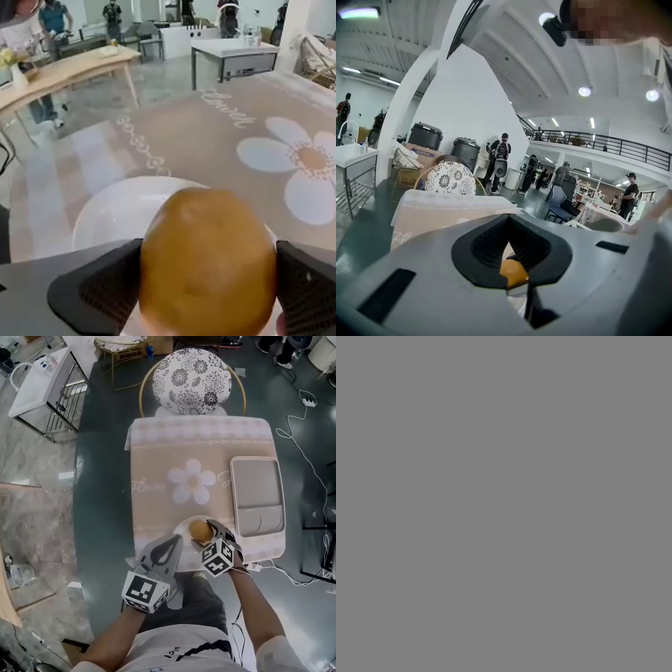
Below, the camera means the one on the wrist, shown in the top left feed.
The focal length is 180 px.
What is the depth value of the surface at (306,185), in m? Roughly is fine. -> approximately 0.15 meters
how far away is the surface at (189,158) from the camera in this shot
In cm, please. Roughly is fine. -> approximately 20 centimeters
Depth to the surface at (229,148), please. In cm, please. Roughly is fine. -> approximately 20 centimeters
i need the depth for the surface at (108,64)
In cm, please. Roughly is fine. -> approximately 121 centimeters
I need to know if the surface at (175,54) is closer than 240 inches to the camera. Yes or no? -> yes
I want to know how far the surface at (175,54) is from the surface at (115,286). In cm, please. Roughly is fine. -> approximately 426 centimeters
